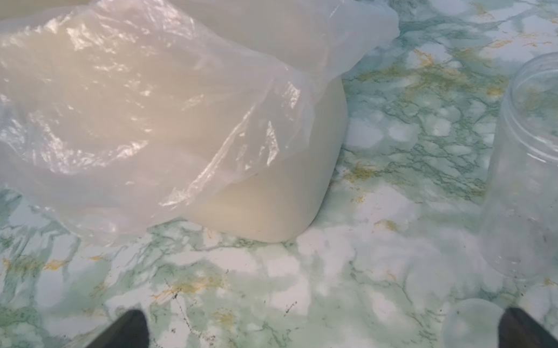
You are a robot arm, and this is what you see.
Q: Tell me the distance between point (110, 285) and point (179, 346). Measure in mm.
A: I get 106 millimetres.
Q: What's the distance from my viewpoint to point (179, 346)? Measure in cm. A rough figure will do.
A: Approximately 34 centimetres.
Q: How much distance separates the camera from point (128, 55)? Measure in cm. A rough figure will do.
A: Looks like 14 centimetres.
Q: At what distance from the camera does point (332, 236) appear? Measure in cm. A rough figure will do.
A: It's about 34 centimetres away.
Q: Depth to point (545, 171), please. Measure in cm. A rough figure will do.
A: That's 17 centimetres.
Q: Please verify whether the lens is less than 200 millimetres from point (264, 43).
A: Yes
